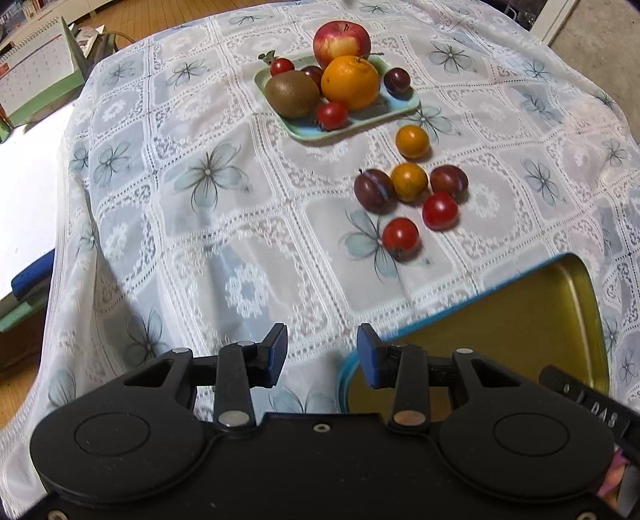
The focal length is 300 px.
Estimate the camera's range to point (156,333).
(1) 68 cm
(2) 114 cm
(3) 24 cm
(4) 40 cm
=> 3
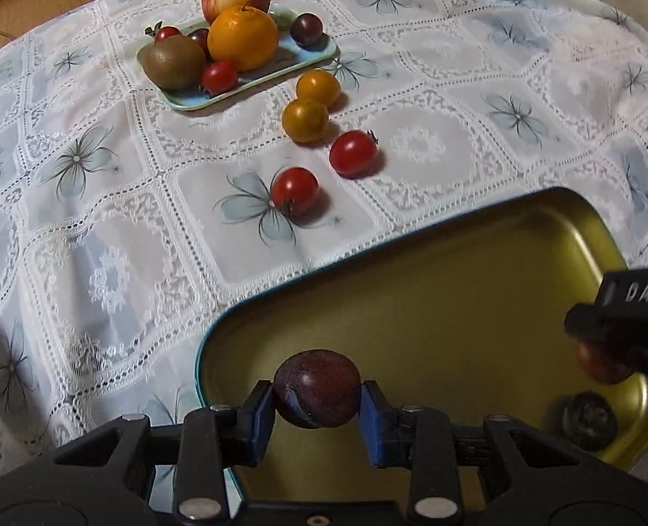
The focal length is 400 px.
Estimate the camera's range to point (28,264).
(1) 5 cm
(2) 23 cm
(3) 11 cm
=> 2
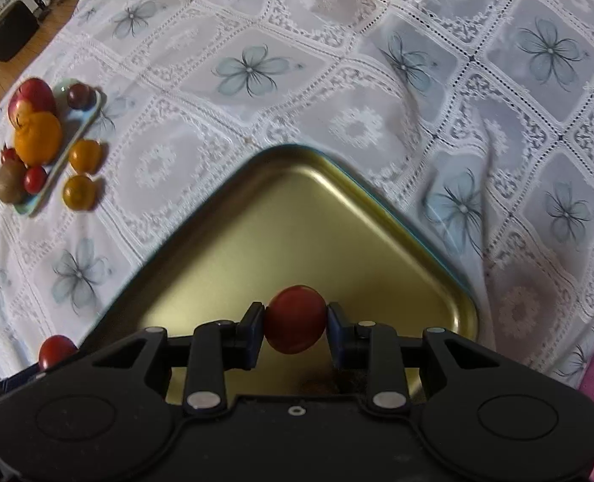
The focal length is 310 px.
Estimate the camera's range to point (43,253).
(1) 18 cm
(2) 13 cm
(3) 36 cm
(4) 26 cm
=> 4
